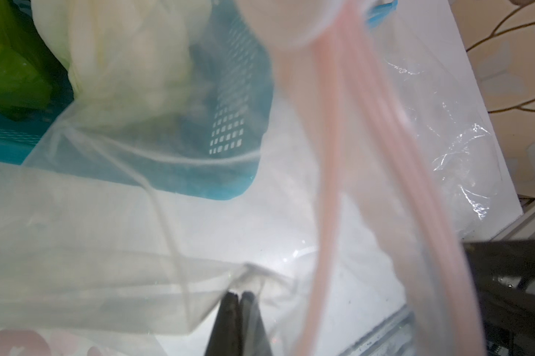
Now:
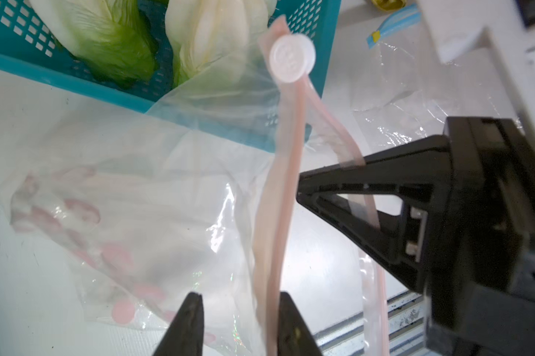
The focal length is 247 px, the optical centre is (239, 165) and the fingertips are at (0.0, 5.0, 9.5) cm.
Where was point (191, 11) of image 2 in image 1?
[64, 15]
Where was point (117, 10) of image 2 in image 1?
out of view
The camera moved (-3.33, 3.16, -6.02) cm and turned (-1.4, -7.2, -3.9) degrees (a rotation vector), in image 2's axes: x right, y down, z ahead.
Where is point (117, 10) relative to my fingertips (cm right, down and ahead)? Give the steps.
In image 1: out of view, so can't triangulate
Estimated depth ≈ 23.8 cm
Right of the camera ≈ -11.8 cm
Down from the camera ≈ -14.0 cm
Offset = (right, down, depth) − fingertips = (-11.8, -14.0, 23.8) − (0.0, 5.0, 9.5) = (-11.8, -19.0, 14.3) cm
Would the fingertips close on that exact spot? no
